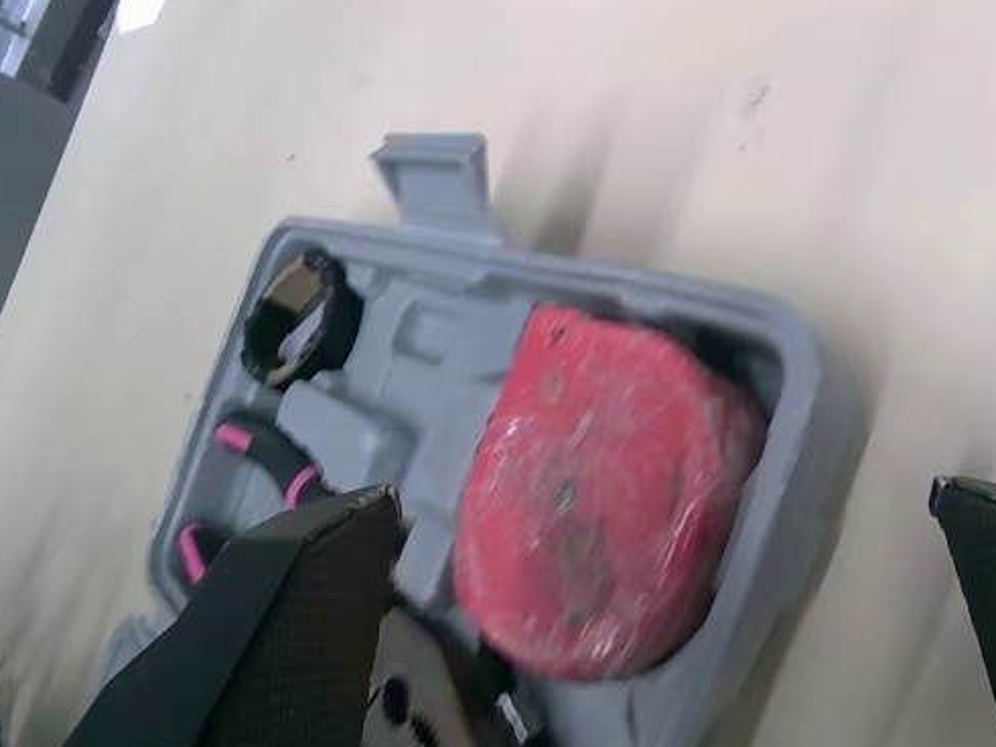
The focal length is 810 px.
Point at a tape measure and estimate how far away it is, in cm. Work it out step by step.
Pixel: (597, 490)
Opposite edges: (543, 674), (657, 331)
Size in the image = sqrt((657 - 543)^2 + (674 - 331)^2) = 361 px
Real size ≈ 5.7 cm
Distance from the camera = focal length * real size / size in the image = 810 * 5.7 / 361 = 12.8 cm
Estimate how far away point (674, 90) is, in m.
0.163
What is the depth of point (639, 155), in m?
0.164
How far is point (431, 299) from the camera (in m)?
0.191
